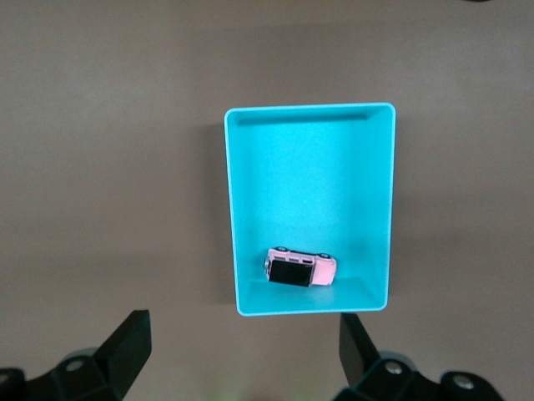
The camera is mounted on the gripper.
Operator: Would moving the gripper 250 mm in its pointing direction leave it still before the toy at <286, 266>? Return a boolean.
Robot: True
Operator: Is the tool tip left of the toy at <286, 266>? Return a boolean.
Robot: True
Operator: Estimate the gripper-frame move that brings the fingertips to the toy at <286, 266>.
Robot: Right 42 mm, down 86 mm, forward 349 mm
